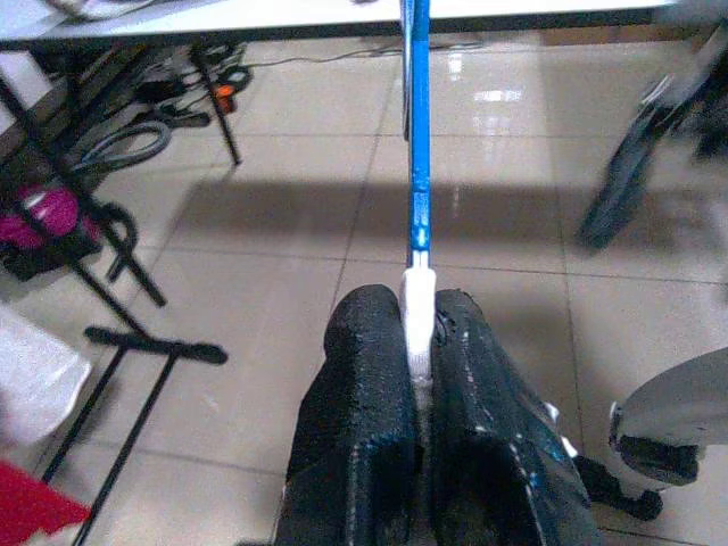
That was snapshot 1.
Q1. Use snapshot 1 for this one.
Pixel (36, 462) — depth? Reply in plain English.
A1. Maybe 970 millimetres.

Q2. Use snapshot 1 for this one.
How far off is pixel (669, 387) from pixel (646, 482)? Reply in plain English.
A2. My estimate is 239 millimetres.

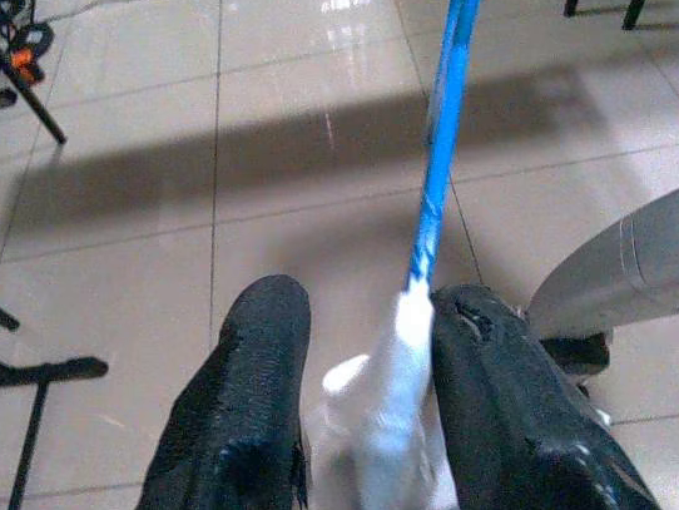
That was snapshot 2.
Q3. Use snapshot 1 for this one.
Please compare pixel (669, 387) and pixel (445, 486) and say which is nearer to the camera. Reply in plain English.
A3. Pretty sure it's pixel (445, 486).

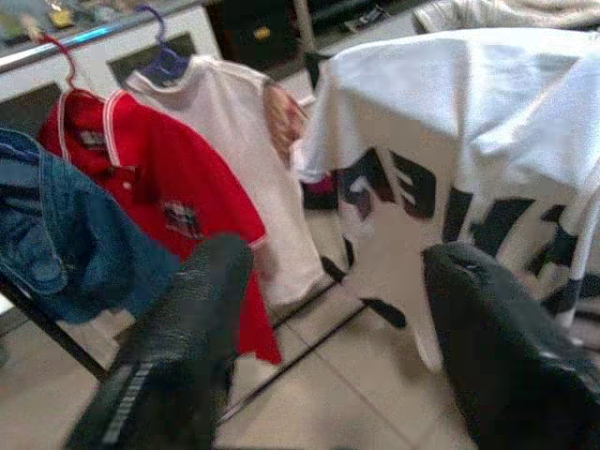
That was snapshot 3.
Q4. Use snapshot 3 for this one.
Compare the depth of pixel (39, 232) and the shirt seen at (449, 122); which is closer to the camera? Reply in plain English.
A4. That's the shirt seen at (449, 122).

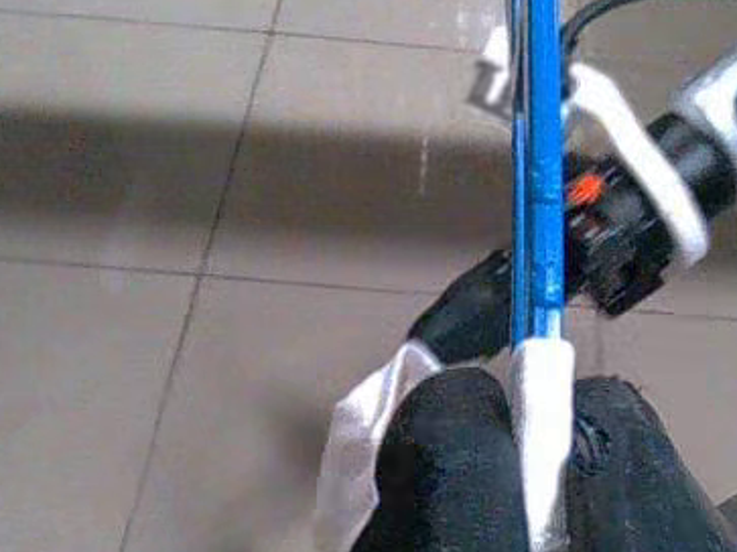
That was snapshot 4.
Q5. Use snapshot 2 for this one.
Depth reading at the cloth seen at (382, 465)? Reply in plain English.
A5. 90 millimetres from the camera.

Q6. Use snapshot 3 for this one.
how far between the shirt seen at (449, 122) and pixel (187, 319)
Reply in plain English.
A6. About 275 millimetres, straight-line.

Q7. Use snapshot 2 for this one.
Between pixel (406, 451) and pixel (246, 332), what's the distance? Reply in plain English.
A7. Somewhere around 37 millimetres.

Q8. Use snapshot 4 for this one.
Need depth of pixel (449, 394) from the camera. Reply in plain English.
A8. Depth: 79 millimetres.

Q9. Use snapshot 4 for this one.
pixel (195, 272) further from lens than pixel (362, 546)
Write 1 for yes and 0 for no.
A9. 1

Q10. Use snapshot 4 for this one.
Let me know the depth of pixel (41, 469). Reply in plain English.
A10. 1003 millimetres from the camera.

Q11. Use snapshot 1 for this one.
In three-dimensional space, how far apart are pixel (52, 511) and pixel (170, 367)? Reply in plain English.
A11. Around 347 millimetres.

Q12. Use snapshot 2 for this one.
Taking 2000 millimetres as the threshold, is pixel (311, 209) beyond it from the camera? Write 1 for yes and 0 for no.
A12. 0

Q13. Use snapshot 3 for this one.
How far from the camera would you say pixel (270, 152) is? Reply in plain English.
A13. Looks like 707 millimetres.

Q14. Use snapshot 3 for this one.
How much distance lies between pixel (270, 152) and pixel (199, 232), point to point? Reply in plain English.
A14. Roughly 196 millimetres in a straight line.

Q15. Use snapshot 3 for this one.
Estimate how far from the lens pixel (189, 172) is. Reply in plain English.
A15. Somewhere near 610 millimetres.

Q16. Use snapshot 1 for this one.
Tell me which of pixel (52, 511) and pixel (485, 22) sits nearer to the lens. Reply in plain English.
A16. Looks like pixel (485, 22).

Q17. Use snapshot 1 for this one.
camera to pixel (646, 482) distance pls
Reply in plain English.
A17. Close to 668 millimetres.

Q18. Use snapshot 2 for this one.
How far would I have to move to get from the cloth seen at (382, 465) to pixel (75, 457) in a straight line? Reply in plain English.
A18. Best guess: 1035 millimetres.

